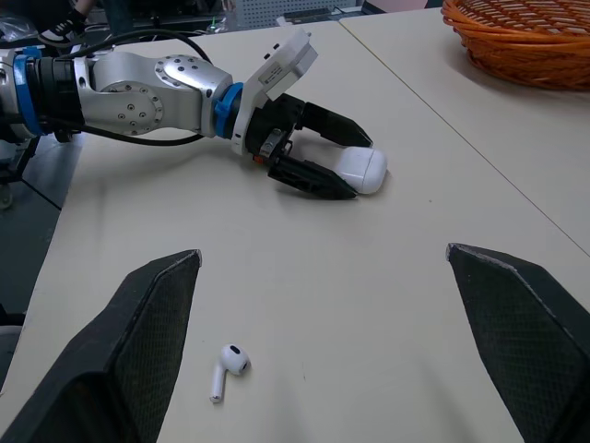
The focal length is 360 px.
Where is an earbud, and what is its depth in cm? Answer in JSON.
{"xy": [234, 360], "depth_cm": 20.4}
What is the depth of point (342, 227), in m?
0.28
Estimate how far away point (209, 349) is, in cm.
21.4
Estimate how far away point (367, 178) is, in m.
0.30
